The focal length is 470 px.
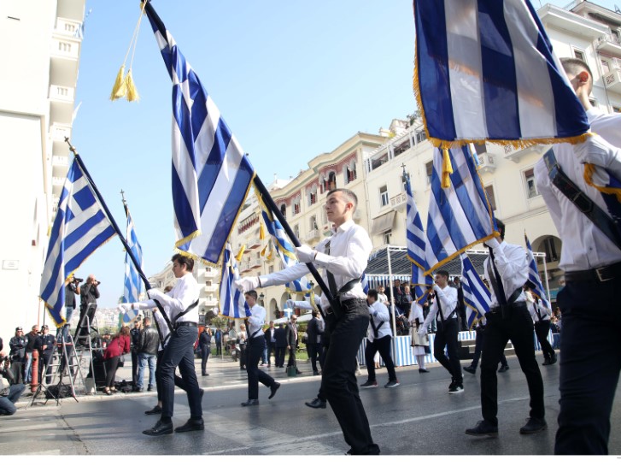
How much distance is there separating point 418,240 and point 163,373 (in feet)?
21.4

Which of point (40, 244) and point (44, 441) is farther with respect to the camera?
point (40, 244)

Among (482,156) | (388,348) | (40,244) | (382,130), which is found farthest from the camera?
(382,130)

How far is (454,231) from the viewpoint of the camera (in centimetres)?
739

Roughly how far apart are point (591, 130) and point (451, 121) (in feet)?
2.35

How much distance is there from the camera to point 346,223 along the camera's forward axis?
13.2ft

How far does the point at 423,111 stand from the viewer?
286 centimetres

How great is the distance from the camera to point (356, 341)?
3.64 meters

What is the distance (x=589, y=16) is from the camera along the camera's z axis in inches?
1251

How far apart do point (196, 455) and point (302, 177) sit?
41025 millimetres

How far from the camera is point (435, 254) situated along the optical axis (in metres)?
8.72

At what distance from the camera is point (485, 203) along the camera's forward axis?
6.33 meters

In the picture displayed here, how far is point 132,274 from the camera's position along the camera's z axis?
12.8 m

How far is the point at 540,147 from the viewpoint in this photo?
22.3 metres

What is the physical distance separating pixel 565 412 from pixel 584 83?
5.84 ft

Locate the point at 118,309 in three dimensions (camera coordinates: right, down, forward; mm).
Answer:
(-2912, 1164, 7101)

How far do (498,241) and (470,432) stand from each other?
203 cm

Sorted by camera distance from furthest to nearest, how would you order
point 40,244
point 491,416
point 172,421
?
point 40,244
point 172,421
point 491,416

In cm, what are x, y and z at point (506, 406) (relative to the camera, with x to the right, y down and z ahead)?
(236, 209, 574)

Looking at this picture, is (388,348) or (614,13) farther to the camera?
(614,13)

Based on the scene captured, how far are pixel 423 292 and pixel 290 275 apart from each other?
8.29 metres

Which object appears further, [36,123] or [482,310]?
[36,123]

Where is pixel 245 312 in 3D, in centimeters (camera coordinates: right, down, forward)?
(-125, 153, 908)
